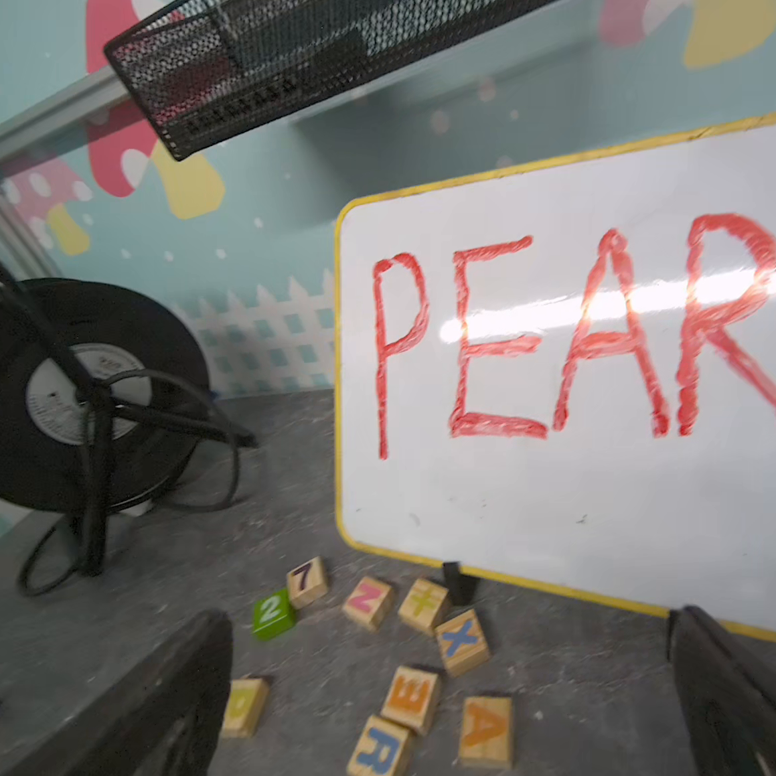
In real life, the one that is shorter in length out of the light-wood letter block at (412, 700) and the whiteboard at (559, 488) is the light-wood letter block.
Horizontally in the image, the light-wood letter block at (412, 700) is, relative to the whiteboard at (559, 488), to the left.
The vertical direction in the picture that takes the whiteboard at (559, 488) to the light-wood letter block at (412, 700) is down.
